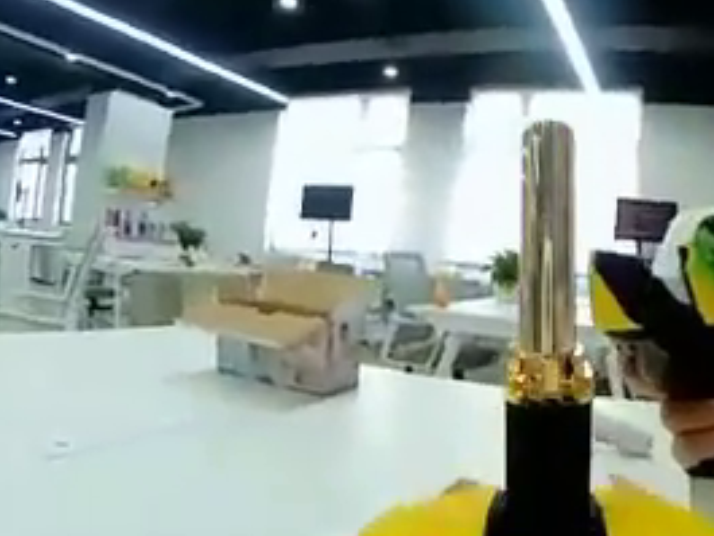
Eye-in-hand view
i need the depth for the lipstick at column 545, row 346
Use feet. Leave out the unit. 0.3
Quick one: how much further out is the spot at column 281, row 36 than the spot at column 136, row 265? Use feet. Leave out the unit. 2.6
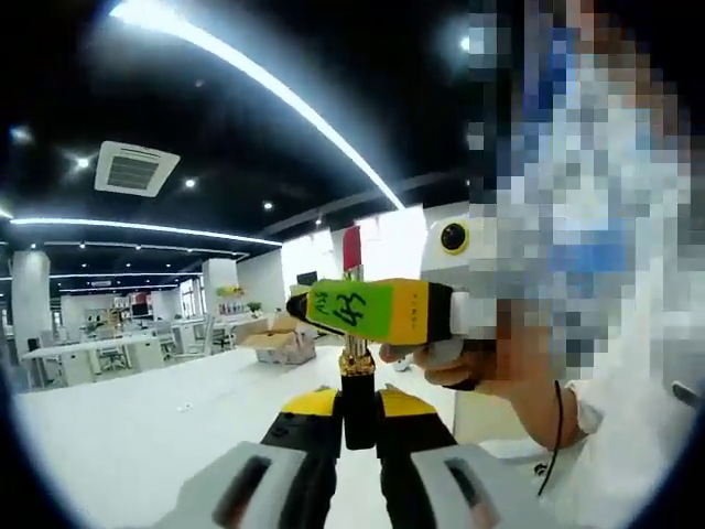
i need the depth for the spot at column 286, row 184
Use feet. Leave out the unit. 11.4
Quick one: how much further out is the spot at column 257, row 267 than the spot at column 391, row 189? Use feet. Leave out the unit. 7.0
